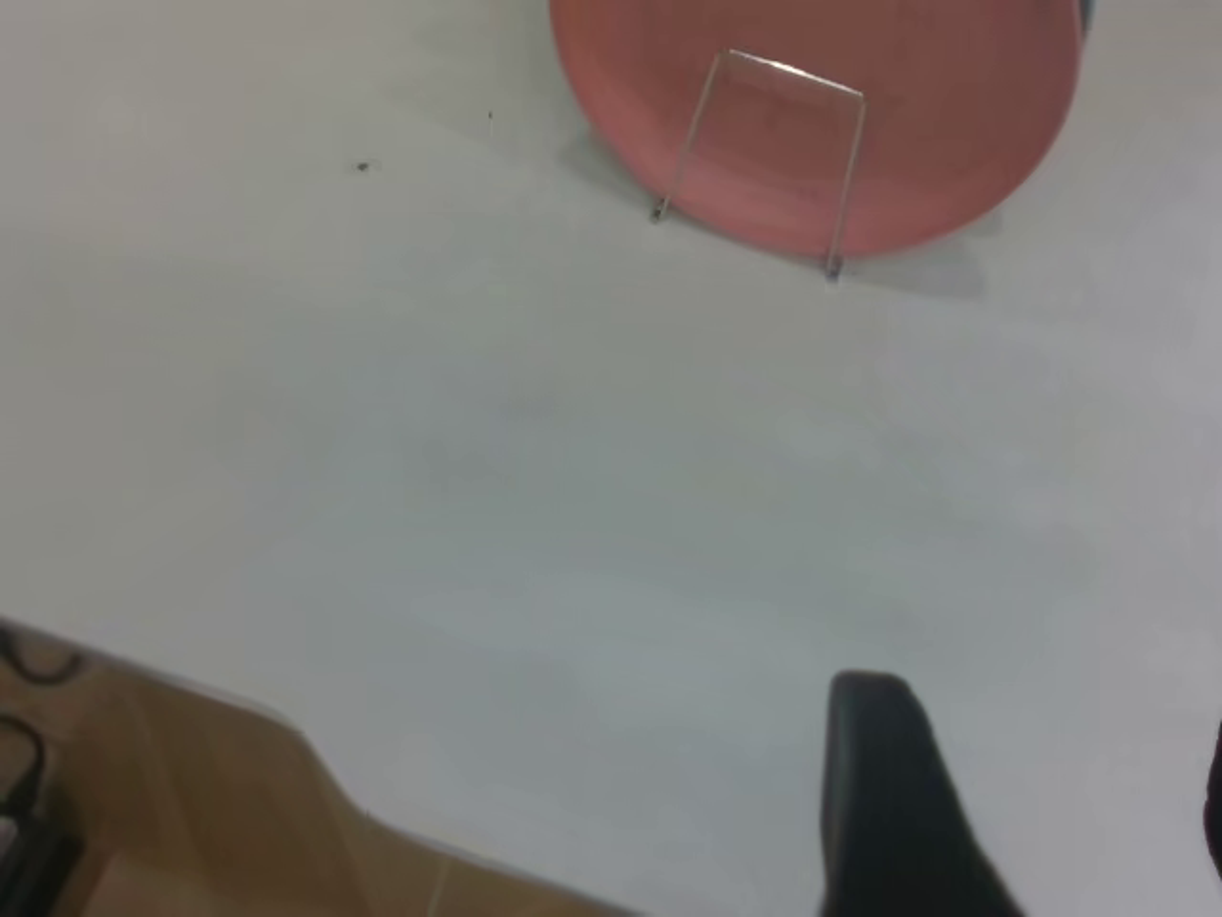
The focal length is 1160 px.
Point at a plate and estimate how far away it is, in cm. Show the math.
Location: (936, 96)
Edges: (602, 139), (1054, 139)
Size in the image = 1054 - 602 = 452 px
True size ≈ 18.9 cm
Depth = focal length · true size / size in the image = 1160 · 18.9 / 452 = 48.5 cm
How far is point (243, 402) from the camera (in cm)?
47.6
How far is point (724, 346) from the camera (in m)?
0.506
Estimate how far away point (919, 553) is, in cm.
46.8
